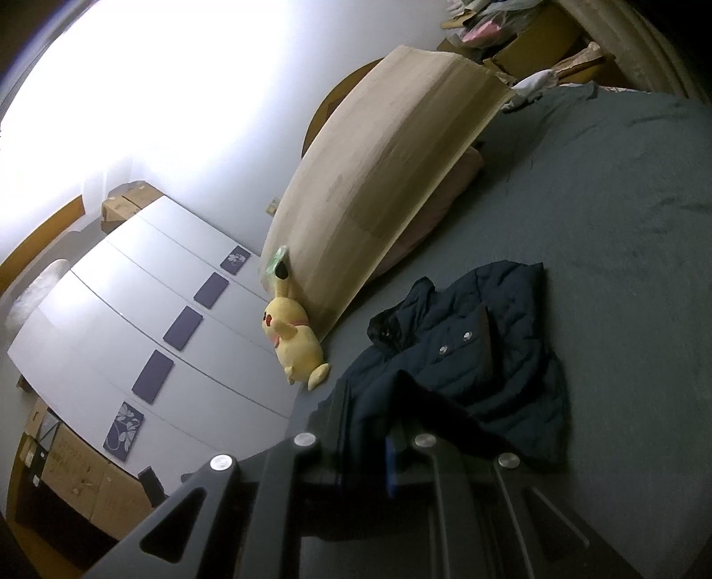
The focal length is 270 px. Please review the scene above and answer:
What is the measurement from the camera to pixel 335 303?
0.924m

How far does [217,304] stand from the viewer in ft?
5.911

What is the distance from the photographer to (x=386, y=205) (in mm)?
658

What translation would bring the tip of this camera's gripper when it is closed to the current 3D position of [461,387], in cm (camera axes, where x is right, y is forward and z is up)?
(11.3, 15.5, -4.8)

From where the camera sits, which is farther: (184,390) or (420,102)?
(184,390)

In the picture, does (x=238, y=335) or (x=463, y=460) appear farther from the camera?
(x=238, y=335)

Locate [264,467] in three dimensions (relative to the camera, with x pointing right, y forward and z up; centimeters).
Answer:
(-2.8, 6.7, -4.5)

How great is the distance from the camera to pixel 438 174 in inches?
22.77

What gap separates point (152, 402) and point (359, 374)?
55.06 inches

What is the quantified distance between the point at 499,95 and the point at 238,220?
2.233 meters

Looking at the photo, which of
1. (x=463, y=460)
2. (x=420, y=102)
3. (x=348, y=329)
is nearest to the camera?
(x=463, y=460)

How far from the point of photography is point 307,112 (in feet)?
4.923

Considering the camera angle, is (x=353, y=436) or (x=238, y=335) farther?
(x=238, y=335)

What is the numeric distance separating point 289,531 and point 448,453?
5.1 cm

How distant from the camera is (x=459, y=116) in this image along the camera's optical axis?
468 millimetres

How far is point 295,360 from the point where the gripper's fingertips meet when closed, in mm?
730

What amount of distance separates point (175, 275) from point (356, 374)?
1.812 m

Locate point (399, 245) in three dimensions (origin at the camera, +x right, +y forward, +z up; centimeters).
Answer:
(11.4, 76.8, 19.0)

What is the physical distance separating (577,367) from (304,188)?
0.904 meters

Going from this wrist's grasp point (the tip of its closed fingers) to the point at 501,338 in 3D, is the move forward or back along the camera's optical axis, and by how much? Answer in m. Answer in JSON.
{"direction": "forward", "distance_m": 0.162}

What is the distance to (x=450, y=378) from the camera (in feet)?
0.991

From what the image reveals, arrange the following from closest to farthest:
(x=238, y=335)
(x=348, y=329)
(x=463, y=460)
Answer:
(x=463, y=460)
(x=348, y=329)
(x=238, y=335)

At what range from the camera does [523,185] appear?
0.449m

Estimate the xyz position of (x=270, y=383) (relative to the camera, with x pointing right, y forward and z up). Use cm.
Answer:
(-59.2, 170.8, -47.7)

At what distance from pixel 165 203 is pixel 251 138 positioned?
1122mm

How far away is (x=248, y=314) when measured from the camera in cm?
190.9

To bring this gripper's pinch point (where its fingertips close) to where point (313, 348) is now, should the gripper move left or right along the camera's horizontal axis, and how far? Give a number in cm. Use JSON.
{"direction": "left", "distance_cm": 14.5}
